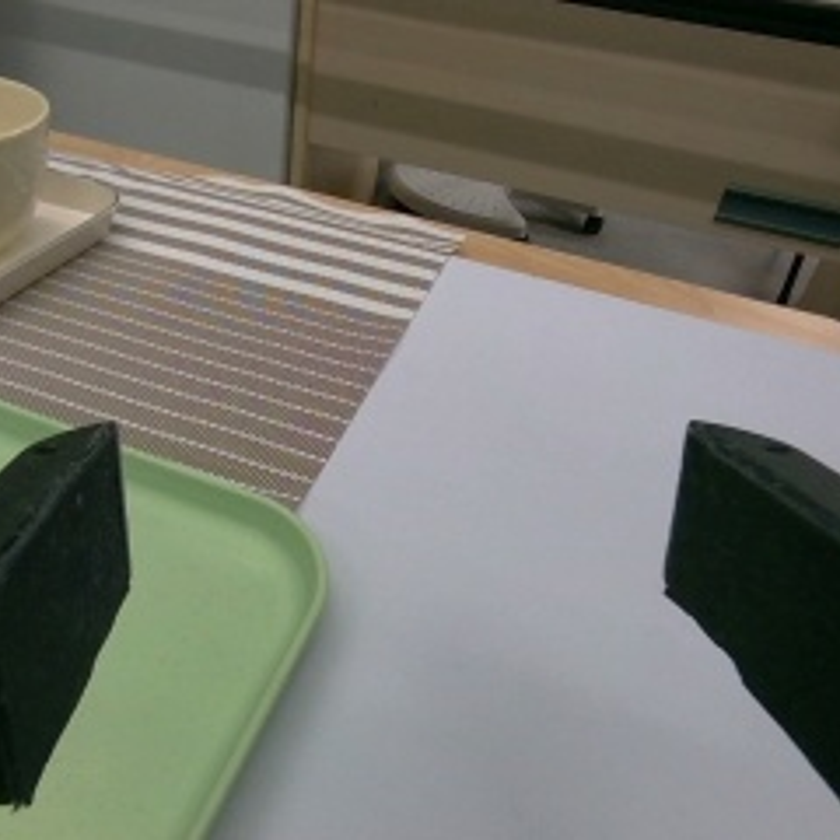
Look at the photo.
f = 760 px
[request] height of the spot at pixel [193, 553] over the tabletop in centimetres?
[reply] 0.0 cm.
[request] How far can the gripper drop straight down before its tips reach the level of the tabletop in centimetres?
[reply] 10.2 cm.
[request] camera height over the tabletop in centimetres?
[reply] 17.4 cm.
